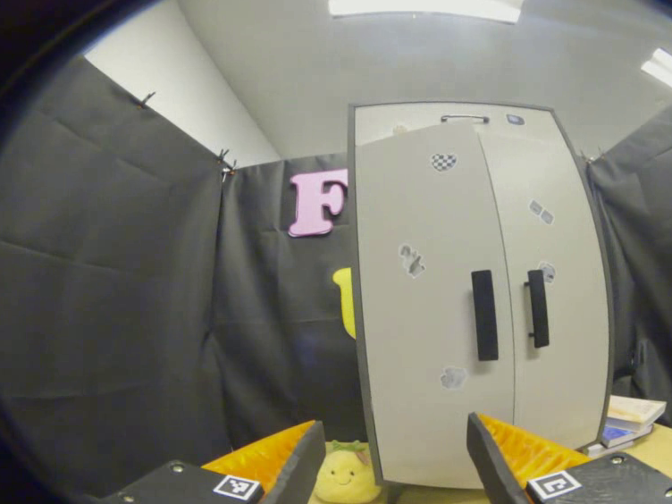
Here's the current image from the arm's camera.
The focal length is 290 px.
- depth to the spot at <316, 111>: 266 centimeters
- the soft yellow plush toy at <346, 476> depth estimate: 54 centimeters
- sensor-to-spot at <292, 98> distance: 249 centimeters
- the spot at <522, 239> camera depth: 45 centimeters
